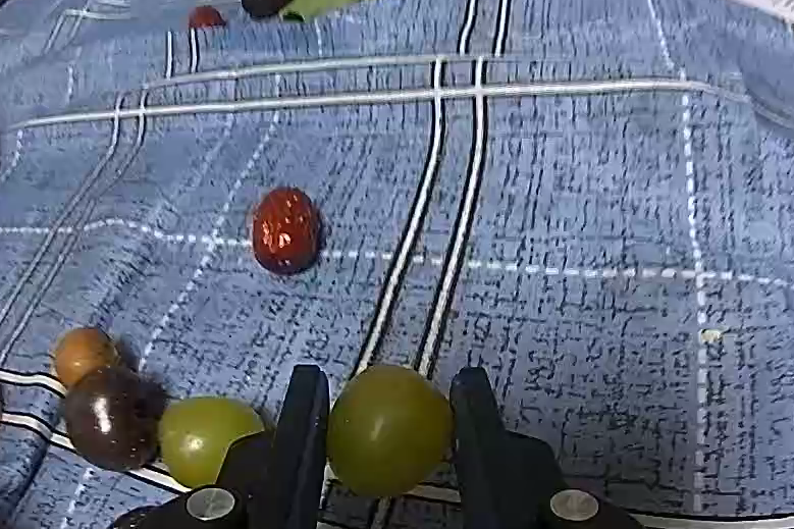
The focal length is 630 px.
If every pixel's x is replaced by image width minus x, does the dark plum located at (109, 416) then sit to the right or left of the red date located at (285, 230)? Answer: right
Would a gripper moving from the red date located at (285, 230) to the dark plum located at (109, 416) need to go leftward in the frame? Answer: yes
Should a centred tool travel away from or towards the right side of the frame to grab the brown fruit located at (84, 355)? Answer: away from
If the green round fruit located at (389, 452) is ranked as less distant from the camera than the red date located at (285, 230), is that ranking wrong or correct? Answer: correct
